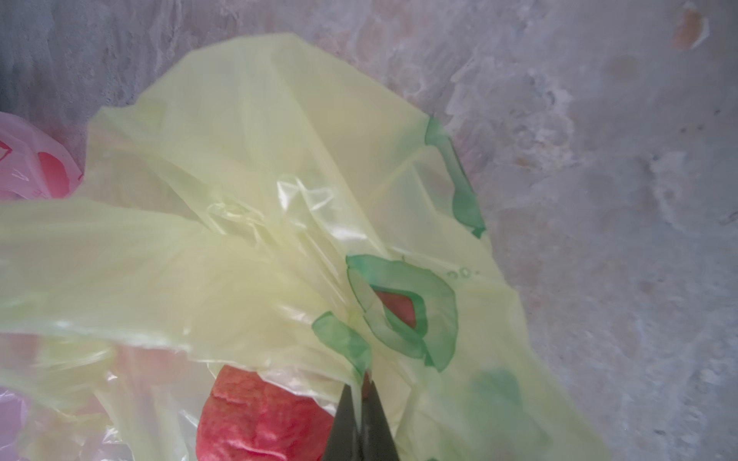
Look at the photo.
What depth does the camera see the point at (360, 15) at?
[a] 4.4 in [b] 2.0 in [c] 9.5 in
a
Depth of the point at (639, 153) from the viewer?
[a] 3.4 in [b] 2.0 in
a
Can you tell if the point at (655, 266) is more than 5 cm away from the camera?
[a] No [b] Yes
b
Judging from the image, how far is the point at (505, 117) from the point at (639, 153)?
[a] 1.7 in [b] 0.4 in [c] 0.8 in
a
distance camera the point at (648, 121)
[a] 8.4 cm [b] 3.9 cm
a
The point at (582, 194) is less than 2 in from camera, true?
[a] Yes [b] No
b
